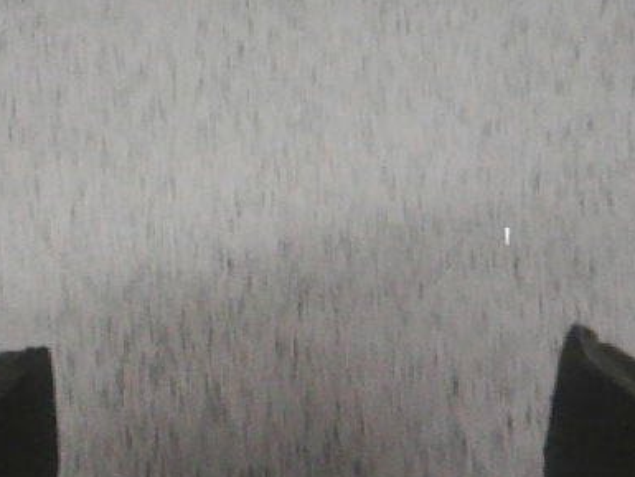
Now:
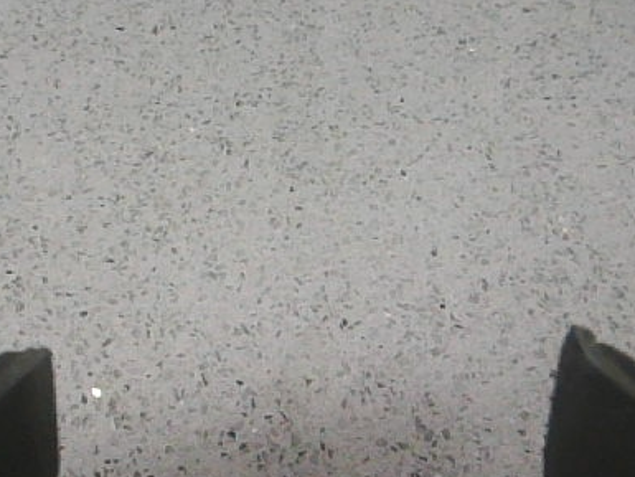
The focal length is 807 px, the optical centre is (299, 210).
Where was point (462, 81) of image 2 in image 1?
[487, 183]
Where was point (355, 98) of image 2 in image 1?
[368, 205]
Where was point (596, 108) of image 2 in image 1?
out of view
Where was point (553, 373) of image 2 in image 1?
out of view
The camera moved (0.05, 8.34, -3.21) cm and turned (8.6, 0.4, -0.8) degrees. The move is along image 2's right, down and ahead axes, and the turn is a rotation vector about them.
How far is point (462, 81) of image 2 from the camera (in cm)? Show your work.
Same point in image 1: (487, 183)
Lens distortion: small
Without the rotation = (487, 183) rotated by (-8.6, -0.4, 0.8) degrees = (482, 307)
Shift in y = 307 - 81 = 226 px
Pixels from centre = 307 - 210 = 97 px
Depth = (focal length * move down - pixels from centre * move ahead) / shift = (807 * 8.34 - 97 * (-3.21)) / 226 = (6730.38 - (-311.37)) / 226 = 7041.75 / 226 = 31.2 cm
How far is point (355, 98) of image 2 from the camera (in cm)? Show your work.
Same point in image 1: (368, 205)
Lens distortion: small
Without the rotation = (368, 205) rotated by (-8.6, -0.4, 0.8) degrees = (362, 328)
Shift in y = 328 - 98 = 230 px
Pixels from centre = 328 - 210 = 118 px
Depth = (focal length * move down - pixels from centre * move ahead) / shift = (807 * 8.34 - 118 * (-3.21)) / 230 = (6730.38 - (-378.78)) / 230 = 7109.16 / 230 = 30.9 cm
